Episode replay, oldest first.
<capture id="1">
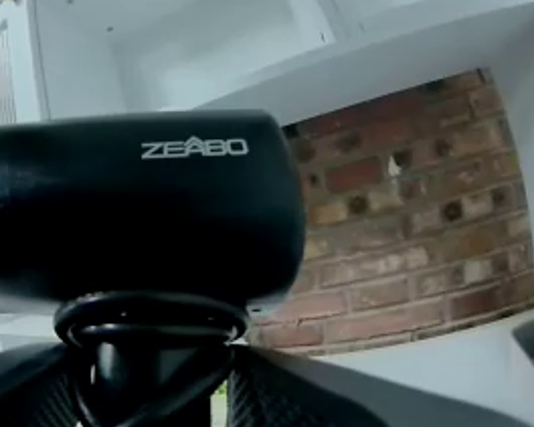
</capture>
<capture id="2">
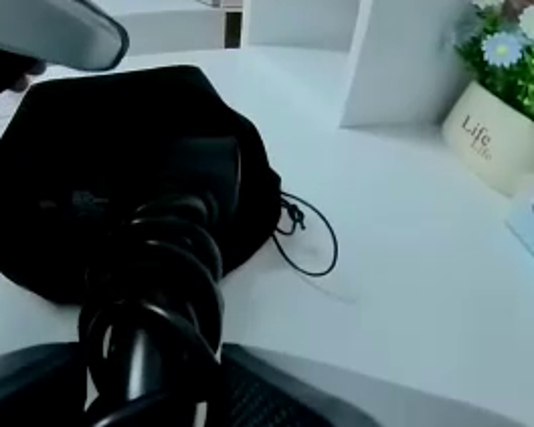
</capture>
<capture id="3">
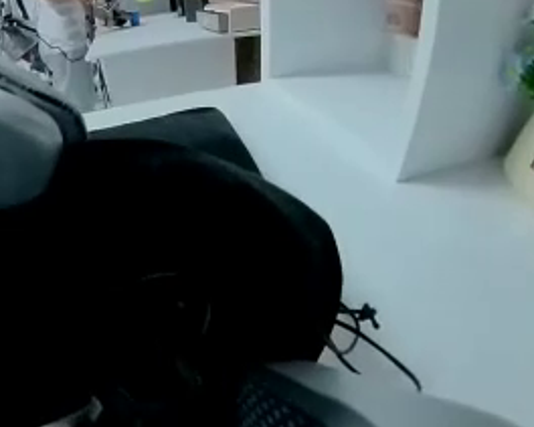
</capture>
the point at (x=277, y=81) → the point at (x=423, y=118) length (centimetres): 26.3
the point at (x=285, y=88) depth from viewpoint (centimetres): 44.2
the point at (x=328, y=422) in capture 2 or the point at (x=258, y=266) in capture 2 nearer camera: point at (x=328, y=422) in capture 2
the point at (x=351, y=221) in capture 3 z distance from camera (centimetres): 25.2
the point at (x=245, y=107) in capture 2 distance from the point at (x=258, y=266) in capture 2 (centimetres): 21.6
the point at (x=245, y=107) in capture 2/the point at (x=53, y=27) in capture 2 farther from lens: point at (x=245, y=107) in capture 2
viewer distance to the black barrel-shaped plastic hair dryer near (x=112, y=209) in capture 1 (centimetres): 6.6
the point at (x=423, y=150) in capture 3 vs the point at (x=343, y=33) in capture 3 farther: point at (x=343, y=33) in capture 3
